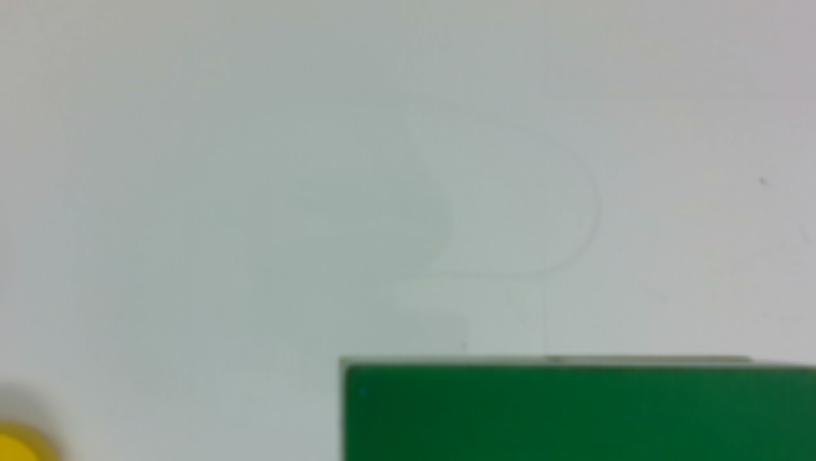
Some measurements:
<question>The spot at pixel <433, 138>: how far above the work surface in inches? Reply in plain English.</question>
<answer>It's 0 in up.</answer>
